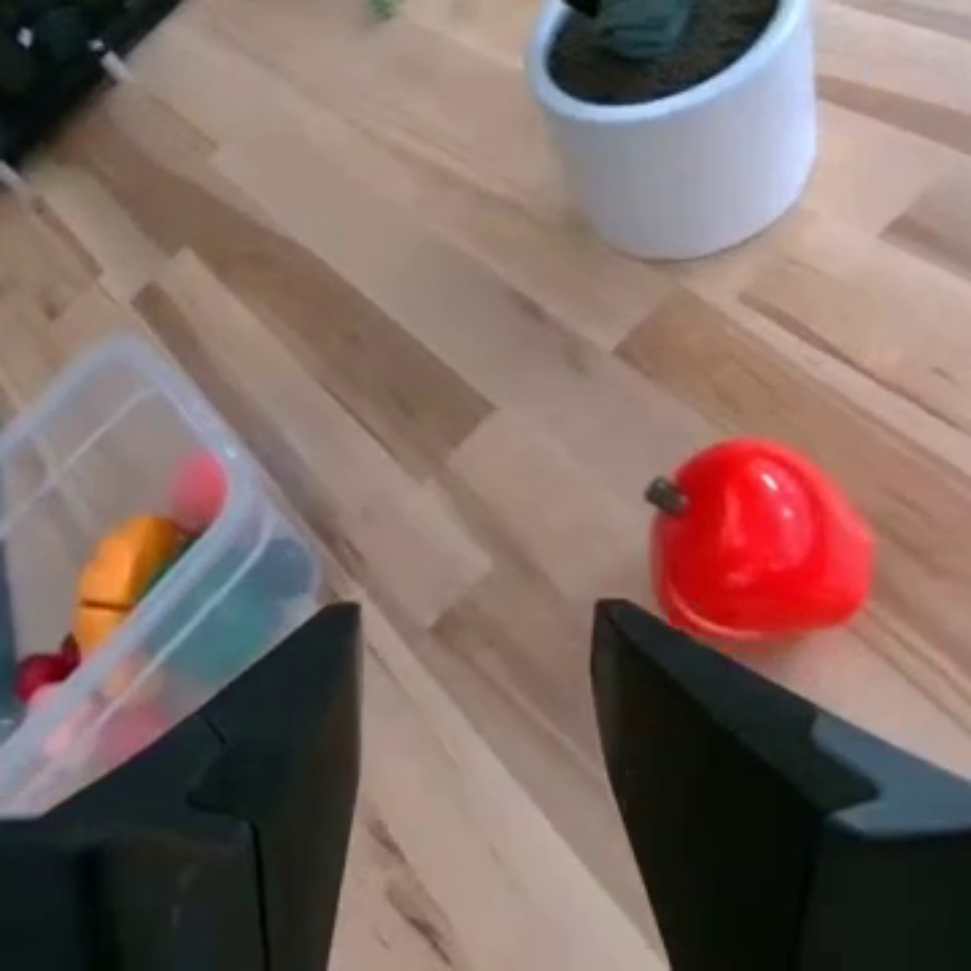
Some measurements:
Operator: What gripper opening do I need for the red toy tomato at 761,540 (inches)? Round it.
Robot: 2 inches
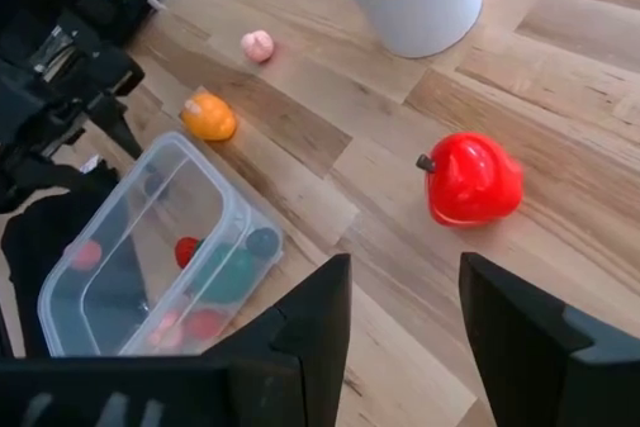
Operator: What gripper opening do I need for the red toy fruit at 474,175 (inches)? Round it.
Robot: 2 inches
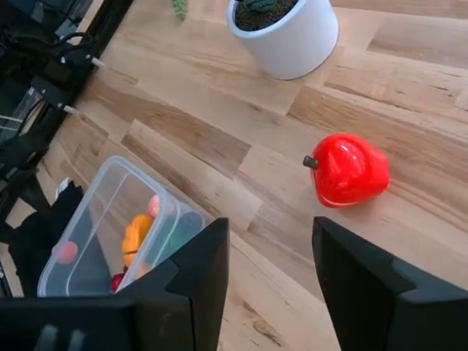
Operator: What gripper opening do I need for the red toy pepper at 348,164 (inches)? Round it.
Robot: 2 inches
